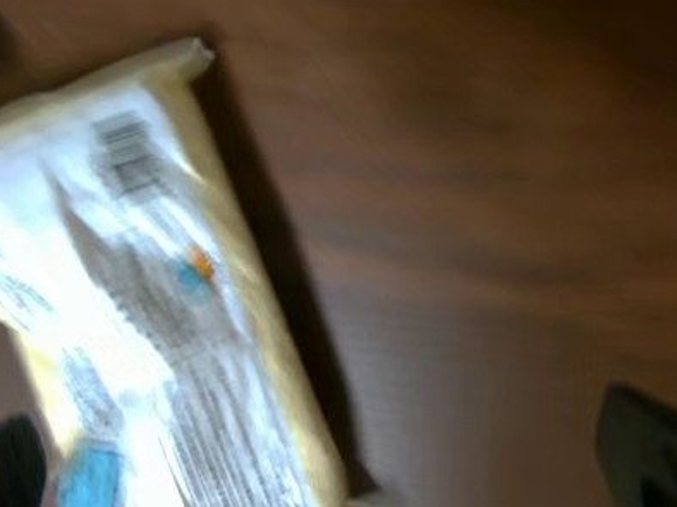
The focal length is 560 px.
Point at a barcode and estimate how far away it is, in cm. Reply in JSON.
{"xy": [131, 165], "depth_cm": 18.7}
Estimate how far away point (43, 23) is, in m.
0.22
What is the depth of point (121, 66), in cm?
21.3
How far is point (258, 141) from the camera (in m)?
0.21
